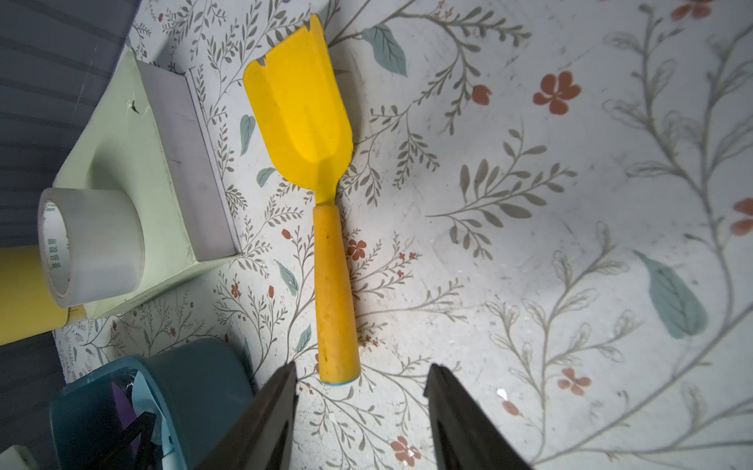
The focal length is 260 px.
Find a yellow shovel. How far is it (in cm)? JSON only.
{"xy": [291, 87], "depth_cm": 17.2}
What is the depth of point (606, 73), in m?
0.11
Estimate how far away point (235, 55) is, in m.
0.22
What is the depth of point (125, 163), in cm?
24.4
